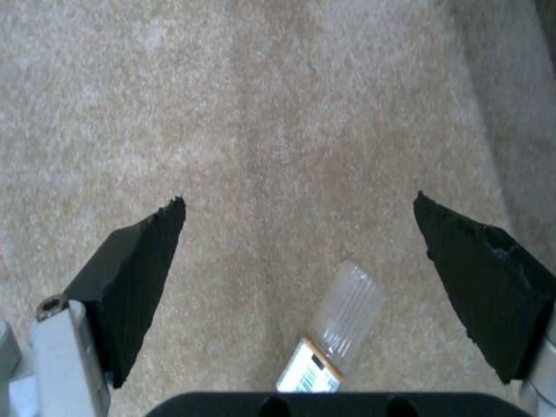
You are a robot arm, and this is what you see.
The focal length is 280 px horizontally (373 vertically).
Input: Is the bottle located at <336, 342> nearer than 8 inches to the camera or not?
A: Yes
B: No
Output: B
Input: Is point <88, 186> nearer than 6 inches to the camera or not?
A: Yes
B: No
Output: B
Input: Is point <38, 124> nearer than 11 inches to the camera or not?
A: Yes
B: No
Output: B
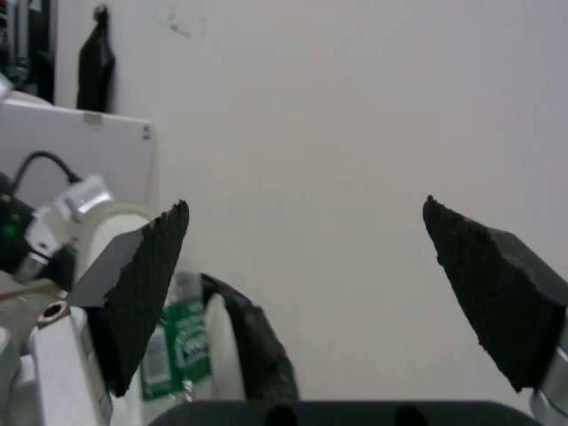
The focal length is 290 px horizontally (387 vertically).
Input: Is point <315, 290> nearer than 40 inches to the camera or not?
A: No
B: Yes
Output: B
Input: Is point <67, 56> nearer than 30 inches to the camera or not?
A: Yes
B: No
Output: B
Input: Is point <409, 294> nearer than 8 inches to the camera or not?
A: Yes
B: No
Output: B
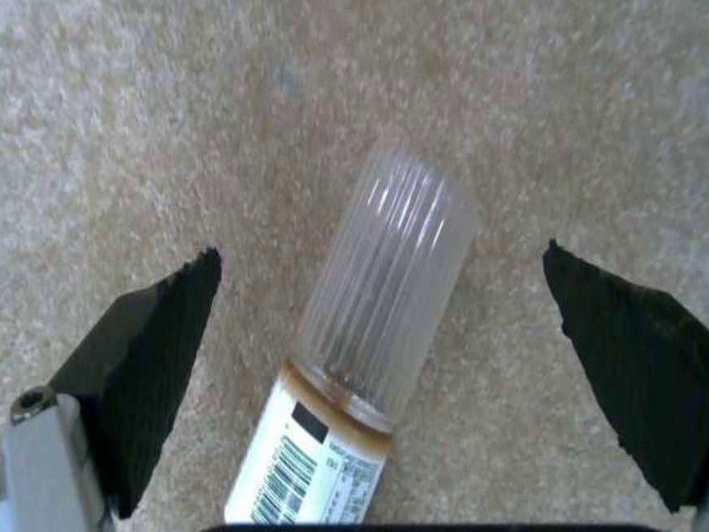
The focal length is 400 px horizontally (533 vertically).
Input: Is the bottle located at <367, 321> nearer than 10 inches to the camera or not?
A: Yes
B: No
Output: A
Input: Is point <607, 169> nearer than 10 inches to the camera or not?
A: No
B: Yes
Output: B
Input: Is point <582, 160> nearer than 10 inches to the camera or not?
A: Yes
B: No
Output: A
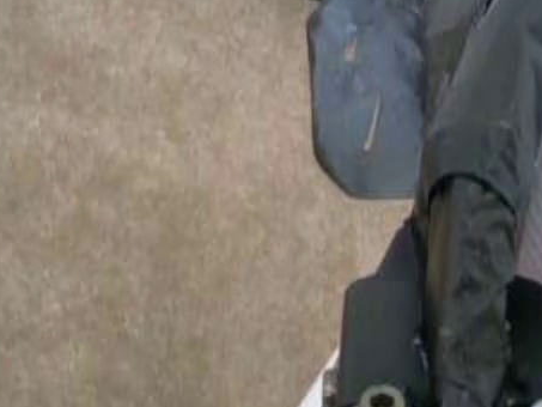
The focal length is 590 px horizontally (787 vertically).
Input: Is point <523, 44> nearer than 9 inches to the camera or not?
A: Yes
B: No
Output: A
Input: Is point <384, 356> nearer than 2.1 inches to the camera or not?
A: Yes
B: No
Output: B
Input: Is point <376, 388> nearer than 7 inches to the camera or not?
A: Yes
B: No
Output: A
